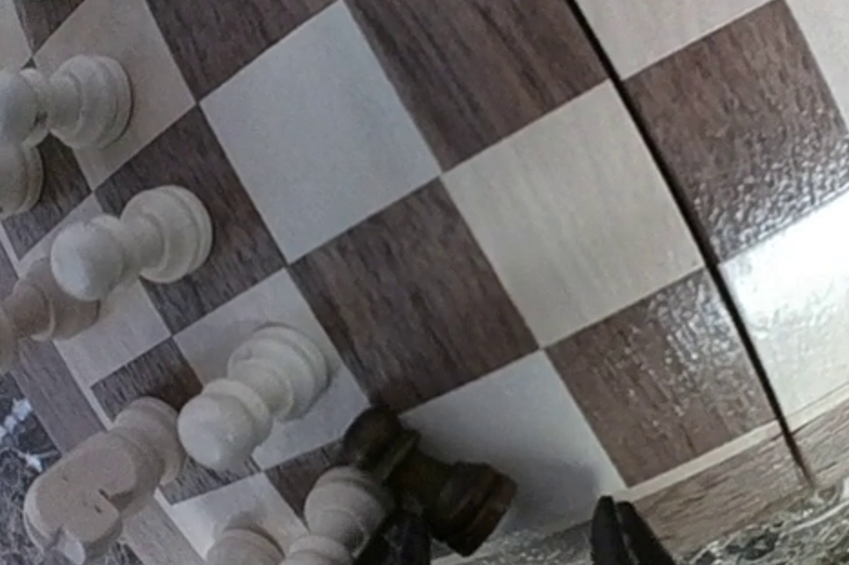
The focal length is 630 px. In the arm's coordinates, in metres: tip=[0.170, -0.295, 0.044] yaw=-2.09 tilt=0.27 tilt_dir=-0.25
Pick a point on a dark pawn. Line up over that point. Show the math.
Dark pawn: pixel (466, 498)
Going straight down, the gripper lands at: (513, 522)
Offset right in the image ≈ -0.008 m
Offset up in the image ≈ 0.006 m
Image right, in the arm's axes = (cos(yaw), sin(yaw)) = (cos(-2.09), sin(-2.09)) = (-0.496, -0.868)
Image up, in the arm's axes = (-sin(yaw), cos(yaw)) = (0.868, -0.496)
Move = offset right * image right + offset up * image up = -0.008 * (-0.496, -0.868) + 0.006 * (0.868, -0.496) = (0.009, 0.004) m
New position = tip + move = (0.170, -0.295) + (0.009, 0.004) = (0.179, -0.291) m
Distance to move = sqrt(0.009^2 + 0.004^2) = 0.010 m
Lined up already (within 0.02 m)? 0.010 < 0.02, so yes
